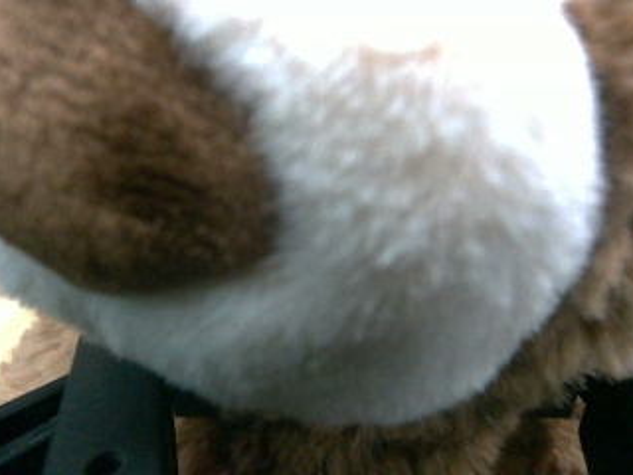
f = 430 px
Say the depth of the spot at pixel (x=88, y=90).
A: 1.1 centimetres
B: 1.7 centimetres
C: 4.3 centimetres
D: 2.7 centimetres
C
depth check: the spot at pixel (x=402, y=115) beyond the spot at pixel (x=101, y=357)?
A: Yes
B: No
B
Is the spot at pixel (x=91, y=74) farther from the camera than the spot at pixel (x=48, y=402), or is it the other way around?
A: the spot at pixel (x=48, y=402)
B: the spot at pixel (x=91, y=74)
A
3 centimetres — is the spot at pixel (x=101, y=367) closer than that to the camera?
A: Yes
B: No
B
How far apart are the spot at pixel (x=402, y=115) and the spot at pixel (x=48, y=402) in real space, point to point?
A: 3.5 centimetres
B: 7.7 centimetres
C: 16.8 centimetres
B
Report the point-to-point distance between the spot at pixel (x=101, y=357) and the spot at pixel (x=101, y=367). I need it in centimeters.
0.3 centimetres
